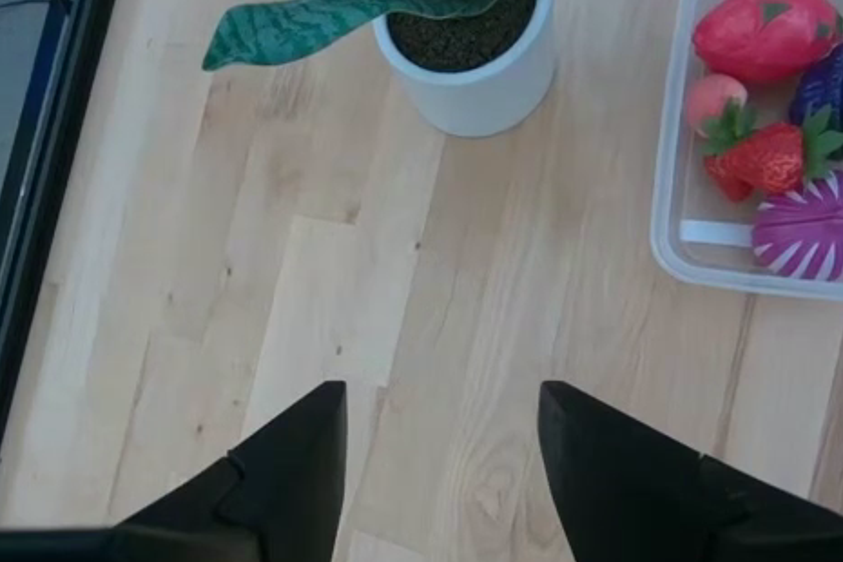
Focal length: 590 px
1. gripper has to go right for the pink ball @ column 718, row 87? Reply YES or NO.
YES.
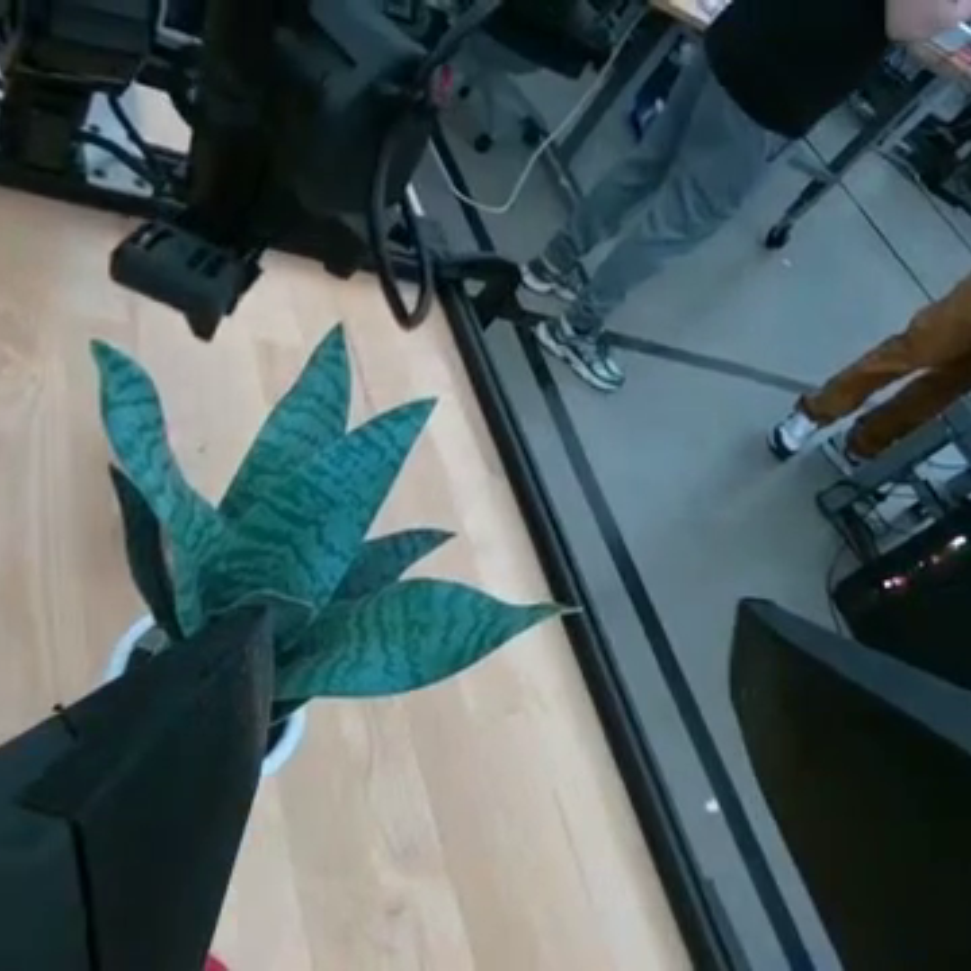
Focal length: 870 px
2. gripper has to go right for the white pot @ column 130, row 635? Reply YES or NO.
NO.
